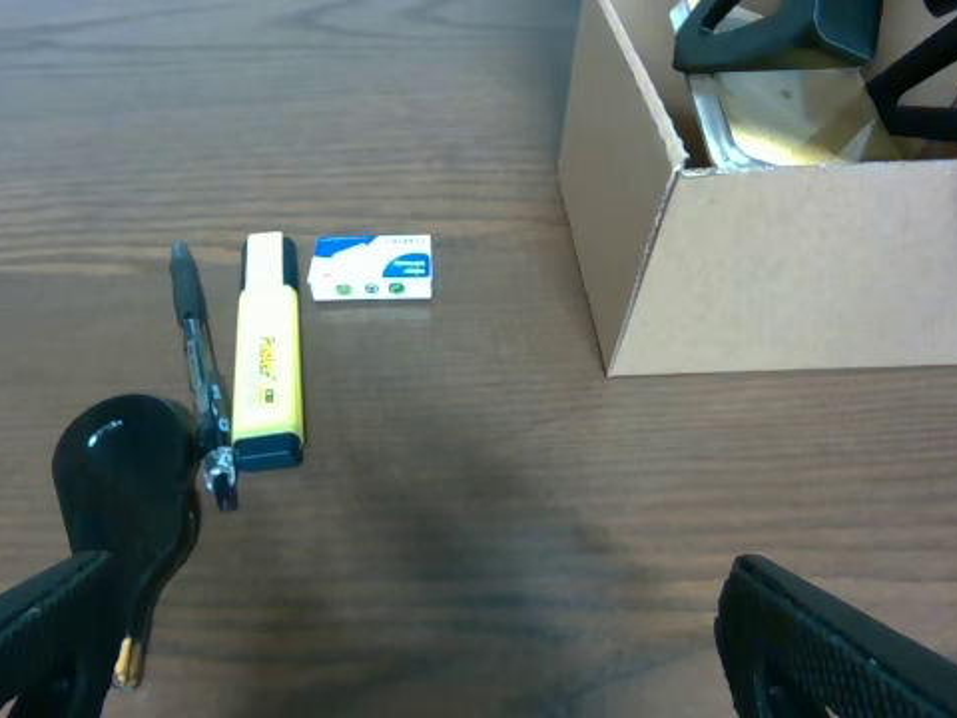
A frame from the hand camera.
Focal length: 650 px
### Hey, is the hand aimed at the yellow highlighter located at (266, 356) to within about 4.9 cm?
no

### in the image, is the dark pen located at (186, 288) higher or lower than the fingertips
higher

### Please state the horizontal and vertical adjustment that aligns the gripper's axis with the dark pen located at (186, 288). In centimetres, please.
10.1 cm left, 2.4 cm down

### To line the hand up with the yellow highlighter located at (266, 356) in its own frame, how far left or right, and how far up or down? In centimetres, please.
5.8 cm left, 3.7 cm down

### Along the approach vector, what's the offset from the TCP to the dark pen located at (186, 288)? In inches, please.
7.7 in

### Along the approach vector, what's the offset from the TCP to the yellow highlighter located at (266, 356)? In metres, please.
0.155 m

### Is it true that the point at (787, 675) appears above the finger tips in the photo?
no

